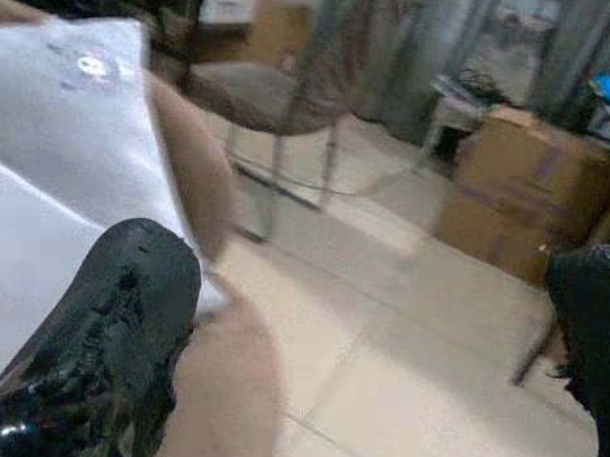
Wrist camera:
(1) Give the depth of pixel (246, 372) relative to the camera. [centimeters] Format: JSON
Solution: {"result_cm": 70.4}
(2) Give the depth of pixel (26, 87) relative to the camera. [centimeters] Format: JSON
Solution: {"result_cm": 61.0}
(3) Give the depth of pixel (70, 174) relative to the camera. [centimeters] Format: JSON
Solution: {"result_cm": 61.0}
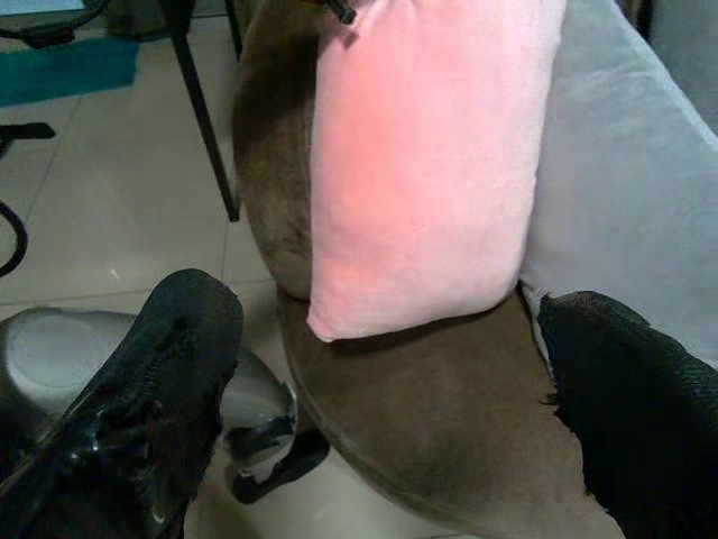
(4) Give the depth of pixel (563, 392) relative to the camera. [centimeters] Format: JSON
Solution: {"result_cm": 9.5}
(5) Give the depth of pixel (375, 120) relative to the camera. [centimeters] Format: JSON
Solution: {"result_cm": 37.3}
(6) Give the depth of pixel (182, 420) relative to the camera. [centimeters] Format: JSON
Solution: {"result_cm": 7.2}
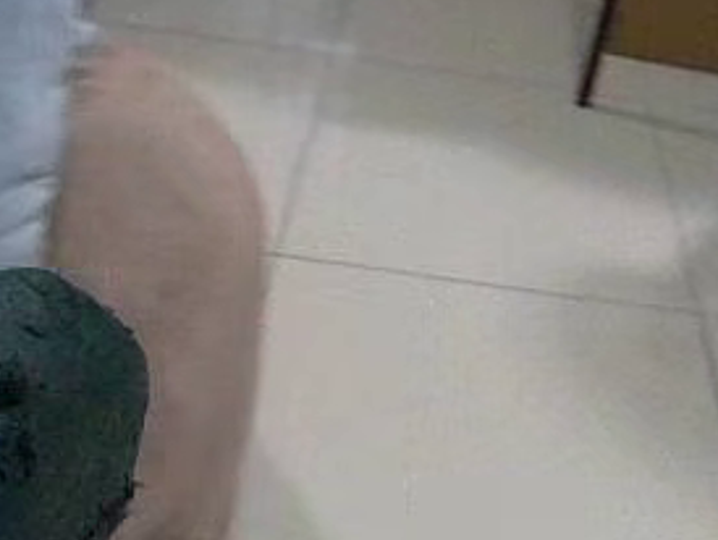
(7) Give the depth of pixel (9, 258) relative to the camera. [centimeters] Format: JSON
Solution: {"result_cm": 64.4}
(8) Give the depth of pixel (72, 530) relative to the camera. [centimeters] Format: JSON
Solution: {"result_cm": 7.6}
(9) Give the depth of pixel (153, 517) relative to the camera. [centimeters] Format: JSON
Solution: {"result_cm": 63.2}
